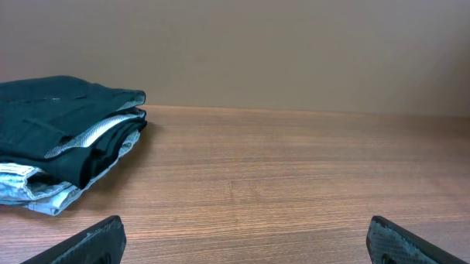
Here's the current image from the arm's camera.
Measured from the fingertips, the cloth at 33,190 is 28.9 centimeters away.
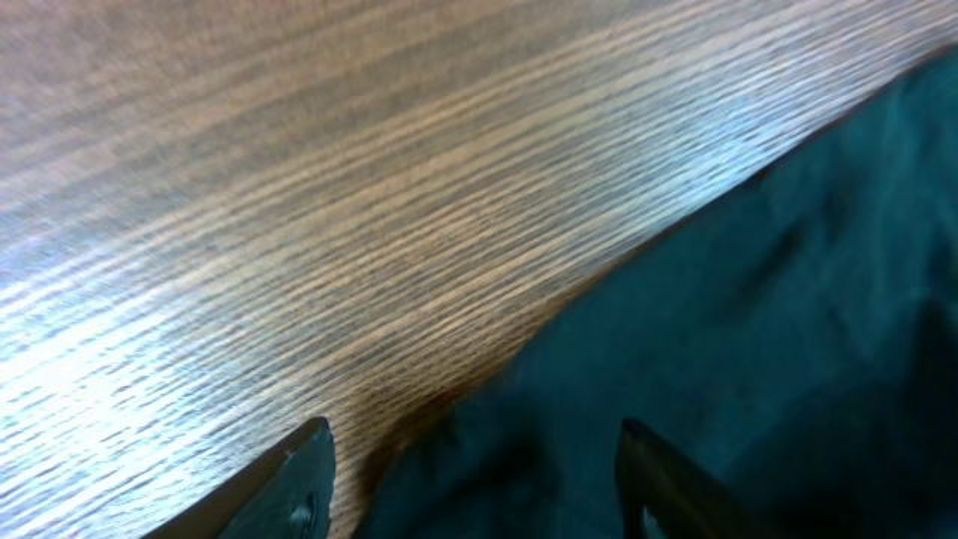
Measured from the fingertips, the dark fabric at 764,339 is 8.5 centimeters away.
